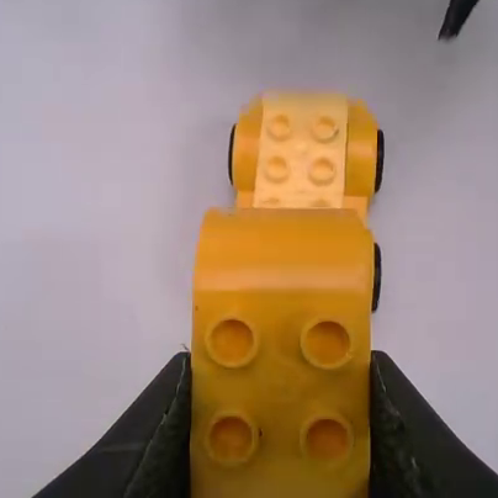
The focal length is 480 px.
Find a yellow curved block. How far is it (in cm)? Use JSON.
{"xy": [285, 276], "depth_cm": 8.5}
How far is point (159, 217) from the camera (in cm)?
21.2
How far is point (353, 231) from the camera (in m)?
0.092
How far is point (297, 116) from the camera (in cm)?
17.7
